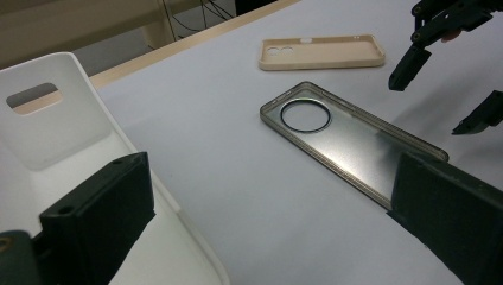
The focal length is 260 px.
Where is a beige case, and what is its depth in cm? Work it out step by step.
Location: (346, 51)
Endpoints: (261, 54), (382, 50)
Size in pixels = √((382 - 261)² + (54 - 50)²) = 121 px
True size ≈ 17.1 cm
Depth = focal length · true size / size in pixels = 260 · 17.1 / 121 = 36.7 cm
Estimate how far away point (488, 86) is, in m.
0.30
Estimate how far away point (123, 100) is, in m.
0.34
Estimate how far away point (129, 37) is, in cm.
226.6
